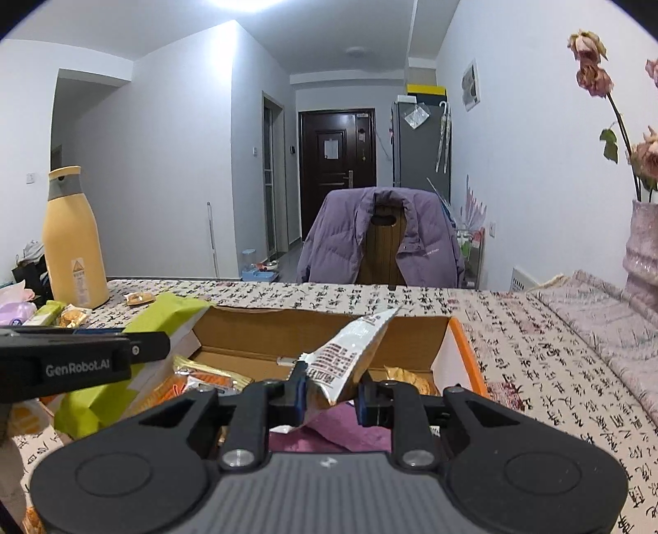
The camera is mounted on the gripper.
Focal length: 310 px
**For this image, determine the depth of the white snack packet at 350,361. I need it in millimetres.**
Somewhere near 116 mm.

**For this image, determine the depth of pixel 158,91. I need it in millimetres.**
Somewhere near 2211 mm.

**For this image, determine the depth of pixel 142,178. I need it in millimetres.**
Somewhere near 2555 mm.

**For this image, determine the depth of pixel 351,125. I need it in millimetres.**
Somewhere near 4091 mm.

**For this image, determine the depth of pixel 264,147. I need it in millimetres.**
Somewhere near 3169 mm.

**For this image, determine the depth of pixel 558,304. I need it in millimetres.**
Somewhere near 463 mm.

